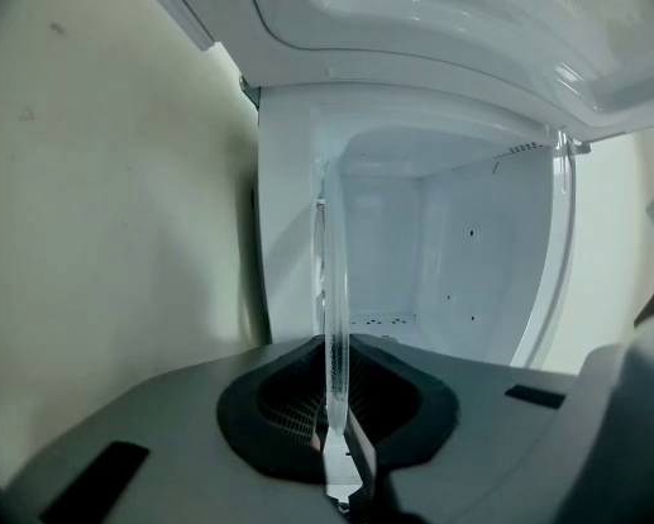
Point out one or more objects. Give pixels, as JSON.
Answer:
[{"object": "open microwave", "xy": [456, 261]}, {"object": "glass turntable plate", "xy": [333, 298]}]

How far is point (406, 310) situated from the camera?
1.127 feet

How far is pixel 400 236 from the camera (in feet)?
0.985

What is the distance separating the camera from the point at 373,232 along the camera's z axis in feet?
0.991

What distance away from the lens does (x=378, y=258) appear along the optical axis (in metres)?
0.316

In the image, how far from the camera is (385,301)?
34.5cm

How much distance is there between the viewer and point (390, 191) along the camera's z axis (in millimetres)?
277

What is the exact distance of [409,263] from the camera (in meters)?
0.314
